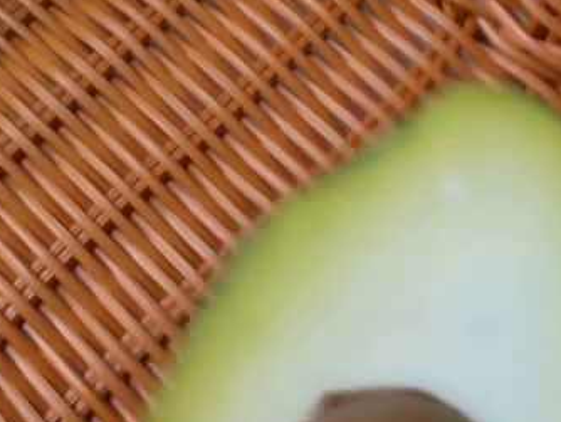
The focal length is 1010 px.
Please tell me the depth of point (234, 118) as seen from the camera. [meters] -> It's roughly 0.228 meters from the lens.
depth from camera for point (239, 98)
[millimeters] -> 229 millimeters from the camera.
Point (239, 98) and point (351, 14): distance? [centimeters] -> The distance is about 3.3 centimeters.
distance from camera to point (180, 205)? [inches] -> It's roughly 8.8 inches from the lens.
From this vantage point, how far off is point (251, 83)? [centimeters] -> Point (251, 83) sits about 23.1 centimeters away.
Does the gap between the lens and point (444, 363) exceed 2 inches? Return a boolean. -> True
